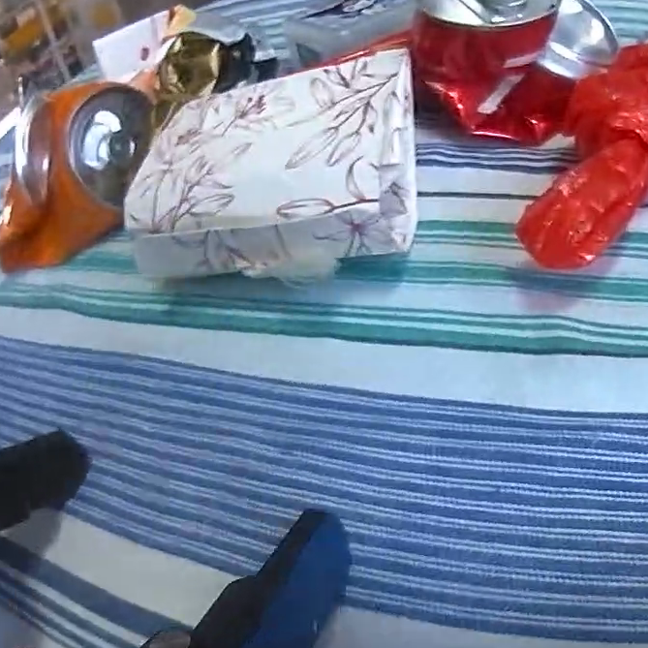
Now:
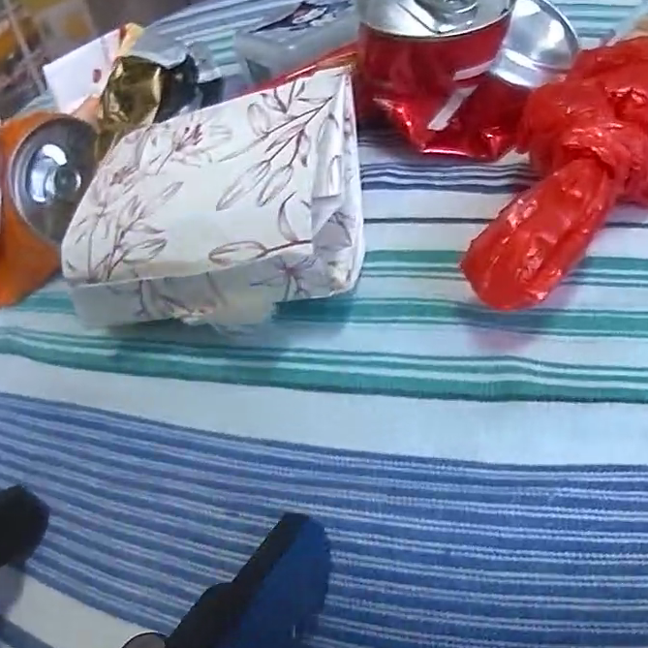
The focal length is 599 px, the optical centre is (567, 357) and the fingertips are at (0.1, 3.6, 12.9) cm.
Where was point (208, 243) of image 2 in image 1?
[276, 198]
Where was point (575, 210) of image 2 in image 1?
[621, 185]
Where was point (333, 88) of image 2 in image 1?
[396, 66]
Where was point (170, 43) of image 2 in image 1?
[229, 22]
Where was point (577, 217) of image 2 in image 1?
[622, 191]
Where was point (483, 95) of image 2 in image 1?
[529, 84]
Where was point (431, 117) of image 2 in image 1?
[481, 101]
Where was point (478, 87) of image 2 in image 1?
[525, 76]
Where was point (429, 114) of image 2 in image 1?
[479, 99]
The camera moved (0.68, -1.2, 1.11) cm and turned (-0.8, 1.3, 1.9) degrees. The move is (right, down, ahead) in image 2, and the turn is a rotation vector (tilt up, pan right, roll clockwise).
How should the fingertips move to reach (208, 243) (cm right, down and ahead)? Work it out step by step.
In image 1: (276, 198)
Lens distortion: too large to triangulate
Depth by eye ≈ 11.5 cm
Right of the camera ≈ -8.0 cm
Down from the camera ≈ -2.6 cm
Offset = (right, down, depth) − fingertips = (-8.0, -2.6, 11.5) − (0.1, 3.6, 12.9) = (-8.1, -6.2, -1.4) cm
If I closed now, would that point be between the fingertips? no
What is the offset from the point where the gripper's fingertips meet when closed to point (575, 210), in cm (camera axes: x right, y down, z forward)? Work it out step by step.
In image 1: (621, 185)
Lens distortion: too large to triangulate
Depth by eye ≈ 13.4 cm
Right of the camera = (x − centre x) × depth / focal length = (575 − 567) × 13.4 / 599 = 0.2 cm
Down from the camera = (y − centre y) × depth / focal length = (210 − 357) × 13.4 / 599 = -3.3 cm
Offset = (right, down, depth) − fingertips = (0.2, -3.3, 13.4) − (0.1, 3.6, 12.9) = (0.1, -6.9, 0.5) cm
If I closed now, would that point be between the fingertips? no
